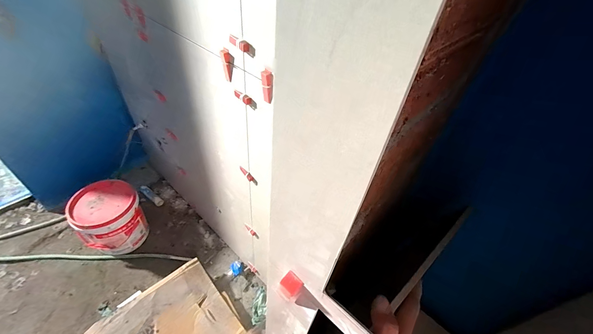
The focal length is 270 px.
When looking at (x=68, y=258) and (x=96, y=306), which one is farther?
(x=68, y=258)

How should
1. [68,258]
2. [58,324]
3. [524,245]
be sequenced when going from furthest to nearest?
[68,258]
[58,324]
[524,245]

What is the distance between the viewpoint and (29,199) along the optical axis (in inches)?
62.63

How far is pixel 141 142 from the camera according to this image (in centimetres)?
167.3

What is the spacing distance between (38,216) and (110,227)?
1.973 ft

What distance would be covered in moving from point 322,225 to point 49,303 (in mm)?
1742

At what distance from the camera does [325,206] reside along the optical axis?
19.1 cm

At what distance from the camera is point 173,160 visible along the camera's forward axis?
5.614ft

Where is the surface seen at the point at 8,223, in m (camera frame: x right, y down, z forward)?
(-1.573, 0.309, 1.450)

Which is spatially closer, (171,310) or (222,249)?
(171,310)

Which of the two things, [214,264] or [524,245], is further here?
[214,264]

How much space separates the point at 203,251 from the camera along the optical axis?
1.580 m

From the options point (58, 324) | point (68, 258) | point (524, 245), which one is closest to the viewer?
point (524, 245)

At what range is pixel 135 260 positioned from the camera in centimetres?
151.7

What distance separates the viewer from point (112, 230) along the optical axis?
1.360 m

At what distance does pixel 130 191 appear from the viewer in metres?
1.453

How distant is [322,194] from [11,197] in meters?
2.173

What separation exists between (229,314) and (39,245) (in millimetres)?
1137

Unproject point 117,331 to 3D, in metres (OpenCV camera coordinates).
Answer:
(-0.800, 0.733, 1.185)

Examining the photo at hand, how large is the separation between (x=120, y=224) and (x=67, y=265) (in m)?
0.401

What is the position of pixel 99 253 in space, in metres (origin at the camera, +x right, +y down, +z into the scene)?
(-1.095, 0.482, 1.476)

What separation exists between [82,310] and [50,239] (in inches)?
19.58

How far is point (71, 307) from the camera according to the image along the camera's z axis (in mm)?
1296
